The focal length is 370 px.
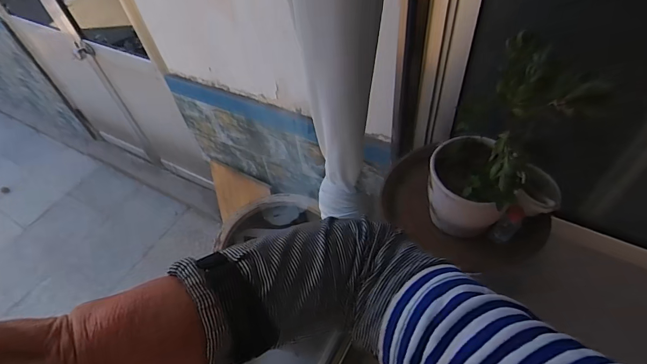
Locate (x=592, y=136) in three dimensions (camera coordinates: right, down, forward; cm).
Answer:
(59.5, -10.2, 82.6)

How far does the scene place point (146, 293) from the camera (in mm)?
236

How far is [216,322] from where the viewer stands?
0.24 meters

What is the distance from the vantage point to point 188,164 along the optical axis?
6.985 ft

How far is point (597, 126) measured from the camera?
31.59 inches

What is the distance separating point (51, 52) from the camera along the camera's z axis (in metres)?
1.92

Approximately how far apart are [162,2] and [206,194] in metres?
1.22

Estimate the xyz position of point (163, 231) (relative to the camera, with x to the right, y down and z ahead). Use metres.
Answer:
(-0.902, 0.277, 2.099)

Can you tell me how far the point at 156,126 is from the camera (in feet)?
6.62

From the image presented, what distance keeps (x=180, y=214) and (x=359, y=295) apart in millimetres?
2068

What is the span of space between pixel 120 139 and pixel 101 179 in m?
0.36

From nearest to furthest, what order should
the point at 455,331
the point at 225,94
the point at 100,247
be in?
the point at 455,331, the point at 225,94, the point at 100,247

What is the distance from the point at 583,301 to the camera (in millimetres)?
1177

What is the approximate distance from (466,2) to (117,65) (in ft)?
5.35

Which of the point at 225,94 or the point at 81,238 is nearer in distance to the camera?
the point at 225,94

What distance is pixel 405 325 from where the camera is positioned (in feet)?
0.86

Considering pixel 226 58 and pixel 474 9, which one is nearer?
pixel 474 9

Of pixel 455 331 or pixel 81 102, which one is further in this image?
pixel 81 102

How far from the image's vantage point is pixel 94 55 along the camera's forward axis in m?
1.68

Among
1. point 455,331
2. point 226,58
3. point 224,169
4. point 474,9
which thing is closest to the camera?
point 455,331

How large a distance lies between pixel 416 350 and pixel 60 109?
9.257 ft

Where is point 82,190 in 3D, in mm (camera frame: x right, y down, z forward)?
(-1534, 53, 2376)

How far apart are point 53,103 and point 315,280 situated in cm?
276.8
